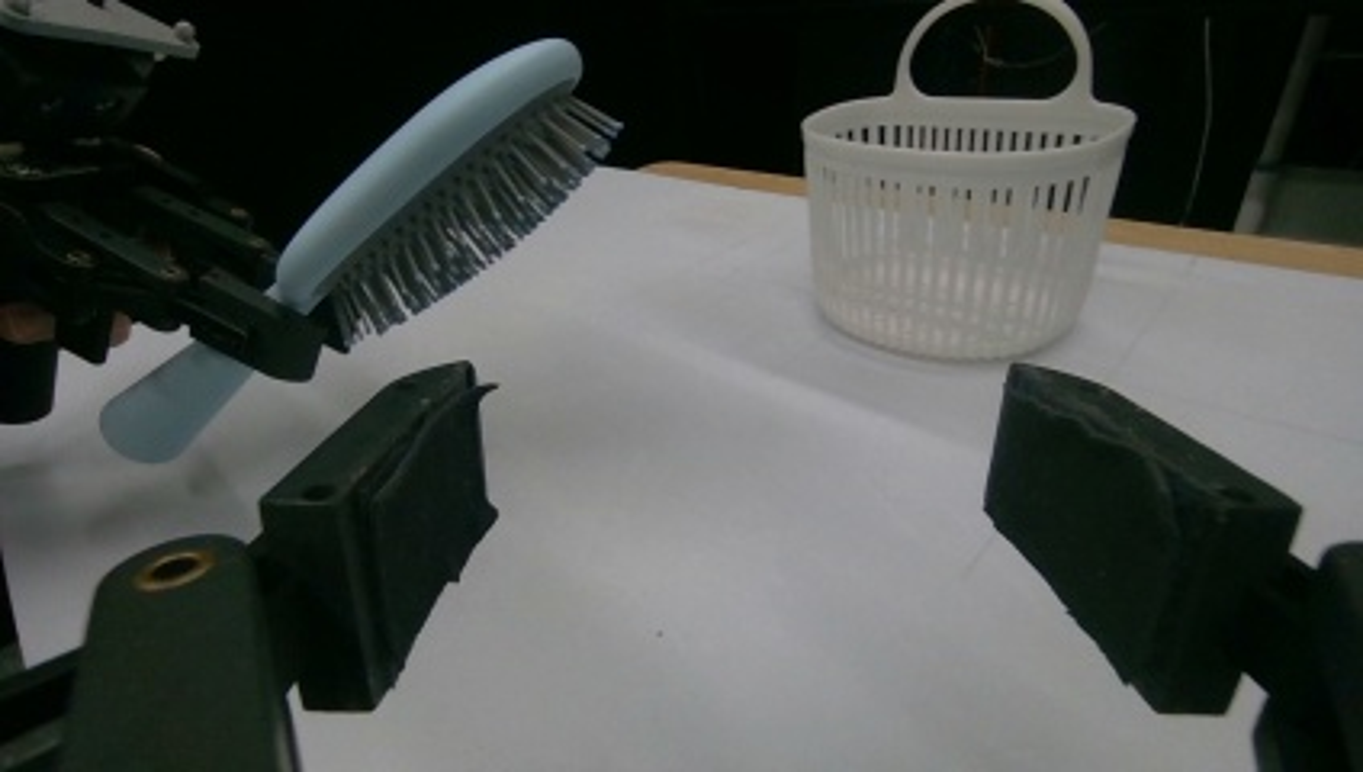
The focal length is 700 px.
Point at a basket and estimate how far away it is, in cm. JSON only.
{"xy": [962, 184], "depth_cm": 26.4}
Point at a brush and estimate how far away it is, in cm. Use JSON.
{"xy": [490, 156], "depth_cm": 19.9}
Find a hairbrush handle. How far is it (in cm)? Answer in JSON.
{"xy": [152, 419], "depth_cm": 25.0}
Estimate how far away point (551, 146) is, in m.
0.208
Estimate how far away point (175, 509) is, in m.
0.283
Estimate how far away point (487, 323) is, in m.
0.407
